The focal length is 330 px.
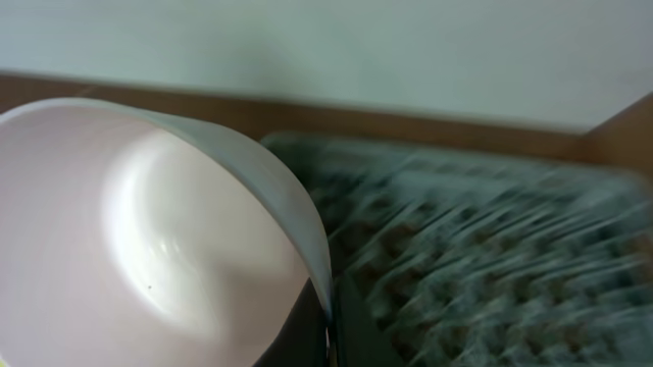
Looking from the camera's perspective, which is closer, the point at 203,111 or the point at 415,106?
the point at 203,111

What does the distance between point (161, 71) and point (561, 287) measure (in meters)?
0.57

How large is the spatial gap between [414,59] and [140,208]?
372 mm

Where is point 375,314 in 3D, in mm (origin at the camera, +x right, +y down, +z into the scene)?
(57, 143, 356)

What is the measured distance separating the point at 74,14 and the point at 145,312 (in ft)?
1.11

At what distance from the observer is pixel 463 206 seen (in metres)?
0.43

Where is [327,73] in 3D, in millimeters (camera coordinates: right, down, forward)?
(5, -135, 415)

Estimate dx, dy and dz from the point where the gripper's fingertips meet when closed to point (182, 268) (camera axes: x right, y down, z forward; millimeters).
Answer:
(-55, -1, 35)

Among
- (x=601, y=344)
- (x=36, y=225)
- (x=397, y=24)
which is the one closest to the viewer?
(x=36, y=225)

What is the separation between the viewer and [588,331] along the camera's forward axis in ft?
1.31

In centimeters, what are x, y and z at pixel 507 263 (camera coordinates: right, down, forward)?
(23.4, 10.4, 41.9)

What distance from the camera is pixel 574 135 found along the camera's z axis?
0.62 m

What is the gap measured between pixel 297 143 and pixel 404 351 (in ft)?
0.90

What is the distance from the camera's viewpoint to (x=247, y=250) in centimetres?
12.6

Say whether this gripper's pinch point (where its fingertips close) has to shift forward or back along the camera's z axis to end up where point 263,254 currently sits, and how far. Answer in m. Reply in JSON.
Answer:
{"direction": "forward", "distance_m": 0.031}

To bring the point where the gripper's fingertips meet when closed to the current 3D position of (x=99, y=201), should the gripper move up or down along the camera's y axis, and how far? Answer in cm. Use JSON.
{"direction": "up", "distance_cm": 2.8}

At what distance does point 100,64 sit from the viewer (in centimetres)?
37.7

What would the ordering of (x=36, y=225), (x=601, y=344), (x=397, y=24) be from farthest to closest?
(x=601, y=344) → (x=397, y=24) → (x=36, y=225)

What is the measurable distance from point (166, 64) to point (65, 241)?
1.059ft

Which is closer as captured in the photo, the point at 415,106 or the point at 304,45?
the point at 304,45

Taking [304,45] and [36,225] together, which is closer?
[36,225]

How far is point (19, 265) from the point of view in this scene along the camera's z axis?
0.351 feet

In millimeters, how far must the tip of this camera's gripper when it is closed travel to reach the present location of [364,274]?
291

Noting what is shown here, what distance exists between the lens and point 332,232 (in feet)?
1.26

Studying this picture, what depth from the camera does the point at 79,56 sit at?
36.5cm

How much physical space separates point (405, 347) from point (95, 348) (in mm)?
308

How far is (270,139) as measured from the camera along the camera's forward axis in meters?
0.43
